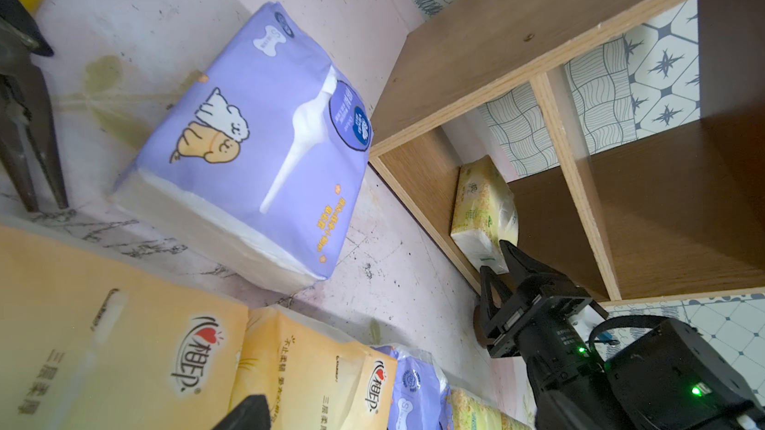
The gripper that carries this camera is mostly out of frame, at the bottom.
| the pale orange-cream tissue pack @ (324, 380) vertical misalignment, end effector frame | down 2 in |
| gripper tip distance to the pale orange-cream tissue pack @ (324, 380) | 3 in |
